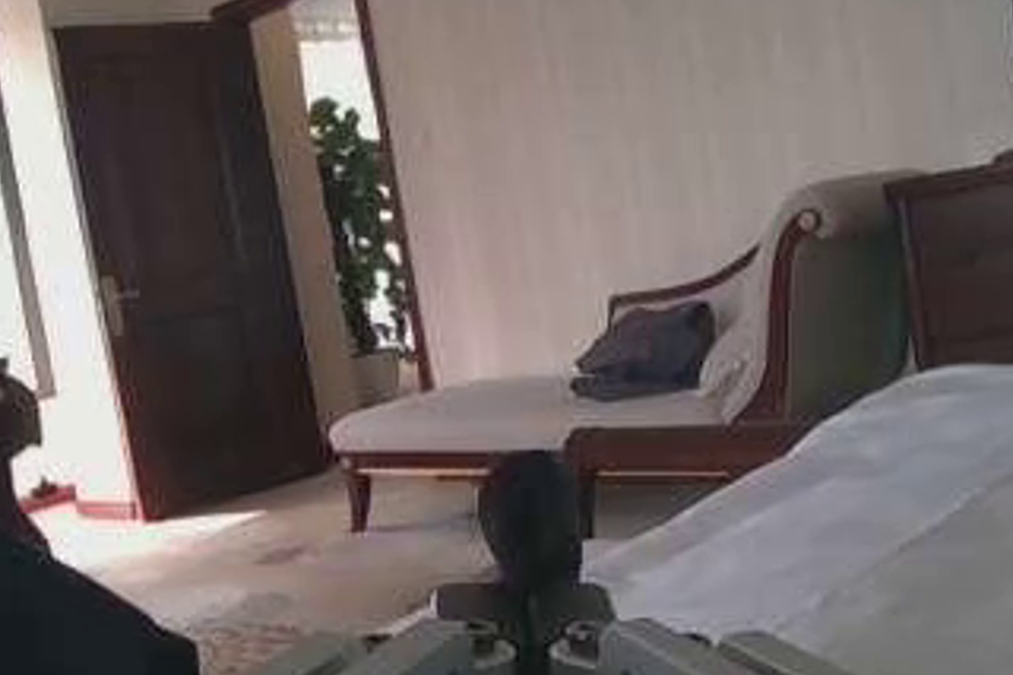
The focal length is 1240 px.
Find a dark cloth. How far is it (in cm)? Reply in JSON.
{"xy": [647, 356], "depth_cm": 350.7}
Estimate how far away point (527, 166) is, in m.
4.426
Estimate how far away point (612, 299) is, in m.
4.202
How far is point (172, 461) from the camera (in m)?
5.086
